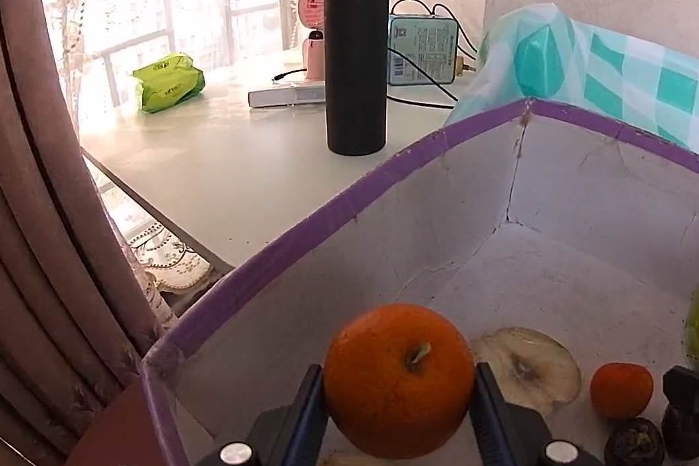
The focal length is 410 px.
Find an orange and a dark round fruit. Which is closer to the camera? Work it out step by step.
Orange: at (397, 379), depth ≈ 9.9 cm
Dark round fruit: at (634, 448), depth ≈ 18.1 cm
Compare the depths: 9.9 < 18.1
Closer to the camera: orange
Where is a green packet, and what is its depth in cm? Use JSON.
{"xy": [171, 78], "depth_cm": 58.3}
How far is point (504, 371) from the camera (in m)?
0.211
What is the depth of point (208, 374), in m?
0.137
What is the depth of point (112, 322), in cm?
52.6
